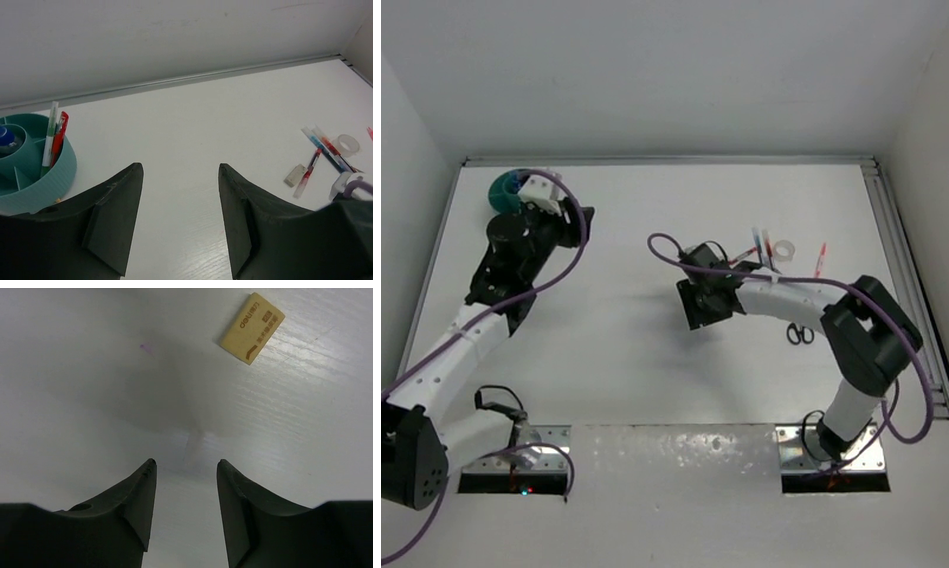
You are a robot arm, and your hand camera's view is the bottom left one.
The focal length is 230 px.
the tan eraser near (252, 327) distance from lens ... 13 centimeters
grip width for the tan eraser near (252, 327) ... 2 centimeters
